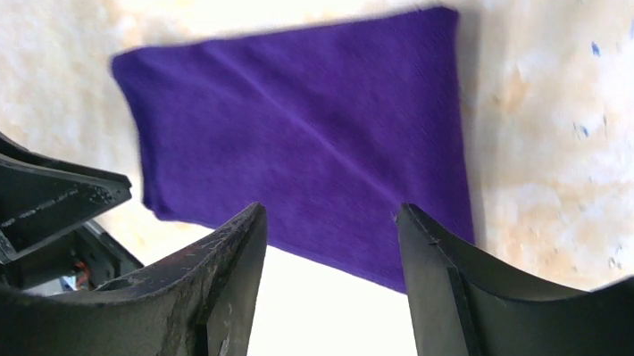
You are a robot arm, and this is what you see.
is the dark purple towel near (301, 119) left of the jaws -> yes
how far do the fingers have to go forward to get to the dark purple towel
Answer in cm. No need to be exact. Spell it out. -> nine centimetres
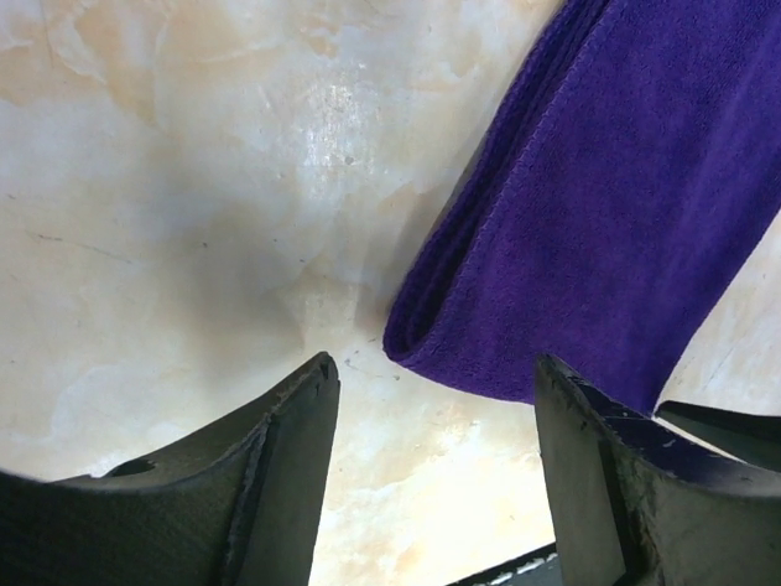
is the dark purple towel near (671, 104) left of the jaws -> no
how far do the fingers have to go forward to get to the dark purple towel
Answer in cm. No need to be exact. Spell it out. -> ten centimetres
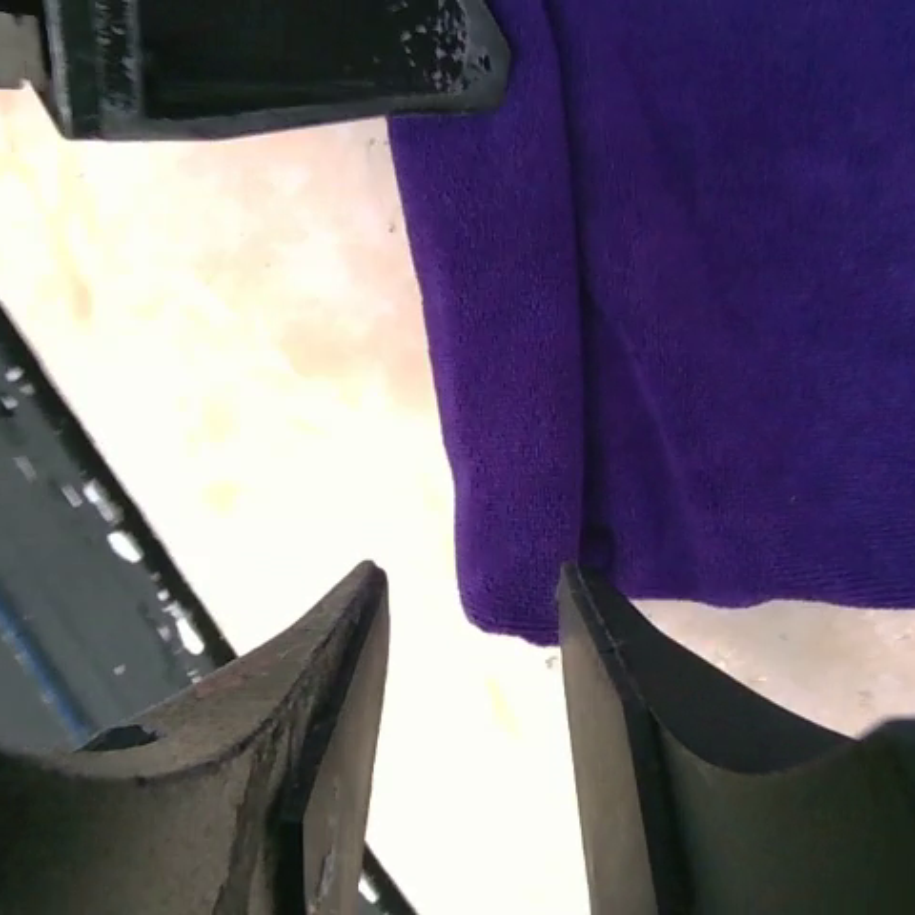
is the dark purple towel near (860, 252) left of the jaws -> no
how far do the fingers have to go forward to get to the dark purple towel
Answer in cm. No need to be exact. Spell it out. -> six centimetres
